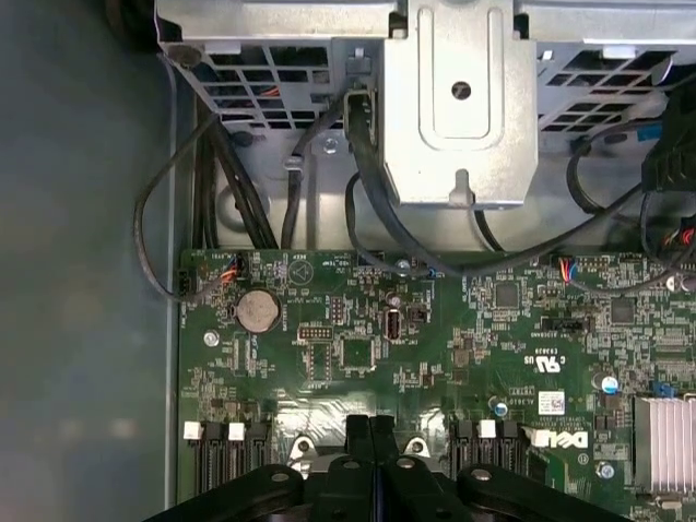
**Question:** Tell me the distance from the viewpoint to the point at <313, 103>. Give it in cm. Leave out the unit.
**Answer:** 19.0

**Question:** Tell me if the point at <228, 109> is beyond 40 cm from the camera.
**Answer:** No.

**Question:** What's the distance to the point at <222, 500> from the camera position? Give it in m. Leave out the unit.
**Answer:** 0.093

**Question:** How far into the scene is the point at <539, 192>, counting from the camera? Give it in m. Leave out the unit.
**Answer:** 0.230

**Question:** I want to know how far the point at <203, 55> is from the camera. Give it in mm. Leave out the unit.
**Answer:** 149

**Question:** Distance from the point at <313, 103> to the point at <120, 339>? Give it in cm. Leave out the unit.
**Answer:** 12.5

